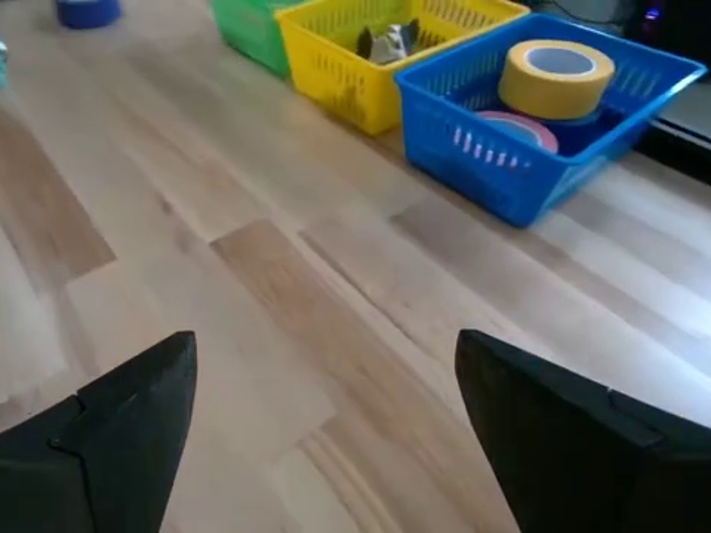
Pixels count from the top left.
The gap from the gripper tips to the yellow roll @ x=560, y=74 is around 26.4 cm.
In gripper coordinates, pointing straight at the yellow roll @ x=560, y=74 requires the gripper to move up.
